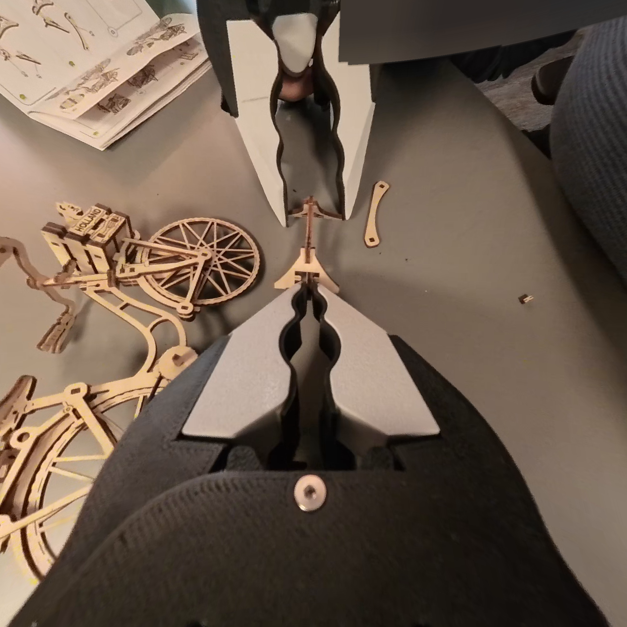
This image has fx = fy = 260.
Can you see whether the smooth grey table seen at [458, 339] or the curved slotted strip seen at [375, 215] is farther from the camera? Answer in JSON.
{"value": "curved slotted strip"}
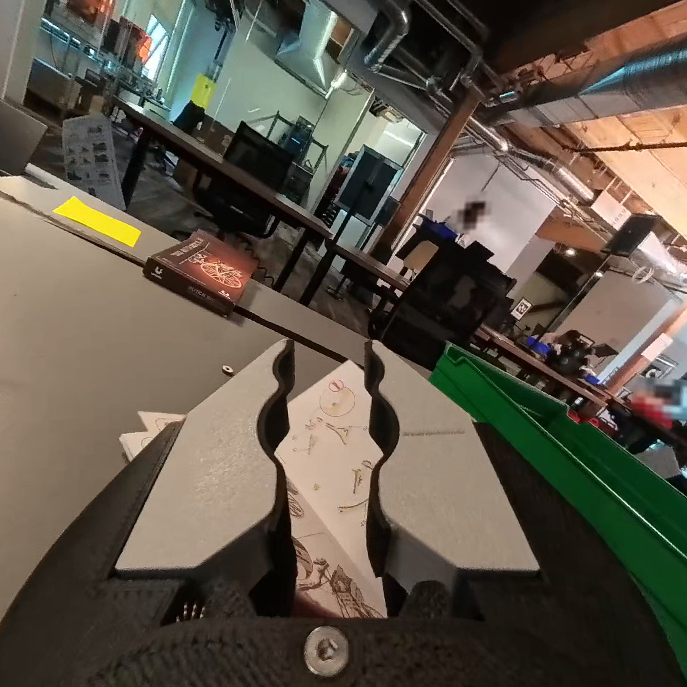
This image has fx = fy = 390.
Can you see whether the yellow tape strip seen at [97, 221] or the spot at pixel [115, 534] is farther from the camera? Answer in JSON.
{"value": "yellow tape strip seen at [97, 221]"}
